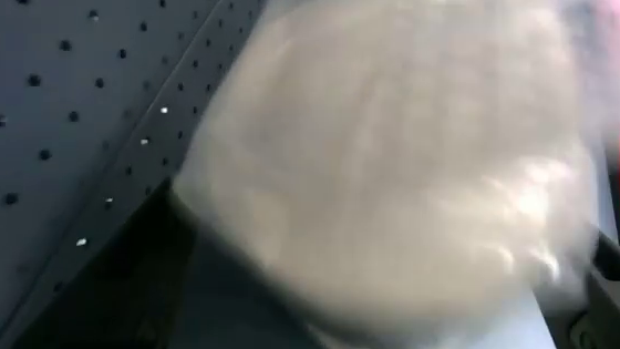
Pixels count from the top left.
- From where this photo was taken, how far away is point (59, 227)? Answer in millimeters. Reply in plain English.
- Measured from the camera, point (59, 227) is 204 mm away.
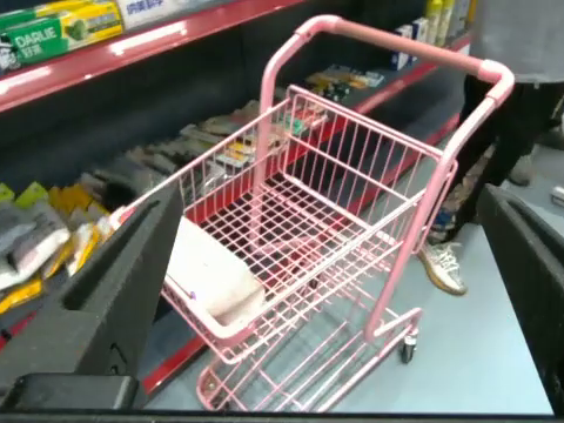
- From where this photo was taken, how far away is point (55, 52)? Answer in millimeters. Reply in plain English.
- Measured from the camera, point (55, 52) is 585 mm away.
